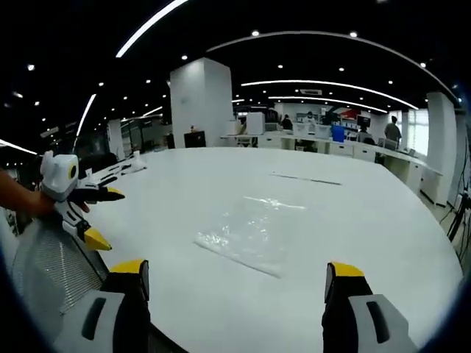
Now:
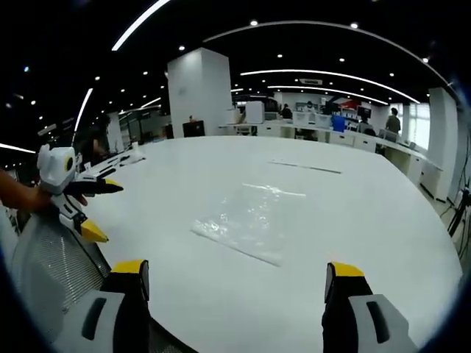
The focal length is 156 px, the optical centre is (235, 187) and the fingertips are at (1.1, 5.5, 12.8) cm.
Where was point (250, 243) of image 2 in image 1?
[251, 255]
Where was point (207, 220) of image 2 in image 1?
[209, 232]
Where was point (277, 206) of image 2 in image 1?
[277, 218]
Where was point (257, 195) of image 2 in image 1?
[258, 208]
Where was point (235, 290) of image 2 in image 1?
[236, 300]
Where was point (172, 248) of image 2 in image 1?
[174, 258]
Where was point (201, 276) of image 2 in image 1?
[202, 286]
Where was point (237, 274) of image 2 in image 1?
[238, 285]
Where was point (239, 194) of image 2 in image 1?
[240, 207]
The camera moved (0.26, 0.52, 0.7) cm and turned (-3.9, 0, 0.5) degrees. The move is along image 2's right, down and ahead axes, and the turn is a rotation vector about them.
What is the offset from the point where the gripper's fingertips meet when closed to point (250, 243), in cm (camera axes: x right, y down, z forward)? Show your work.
Same point in image 1: (251, 255)
Lens distortion: small
Corrected for the turn = (251, 255) rotated by (3.9, 0, -0.5) degrees = (251, 243)
Shift in x = 251 − 250 = 1 px, too small to triangulate
Estimated depth ≈ 23.8 cm
Right of the camera ≈ 2.3 cm
Down from the camera ≈ 8.9 cm
Offset = (right, down, depth) − fingertips = (2.3, 8.9, 23.8) − (1.1, 5.5, 12.8) = (1.2, 3.4, 11.0) cm
Between the fingers? no
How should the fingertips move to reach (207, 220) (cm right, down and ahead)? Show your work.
Same point in image 1: (209, 232)
Lens distortion: small
Corrected for the turn = (209, 232) rotated by (3.9, 0, -0.5) degrees = (210, 221)
Shift in x = 210 − 207 = 3 px, too small to triangulate
Estimated depth ≈ 29.7 cm
Right of the camera ≈ -5.5 cm
Down from the camera ≈ 6.3 cm
Offset = (right, down, depth) − fingertips = (-5.5, 6.3, 29.7) − (1.1, 5.5, 12.8) = (-6.6, 0.8, 16.9) cm
Between the fingers? no
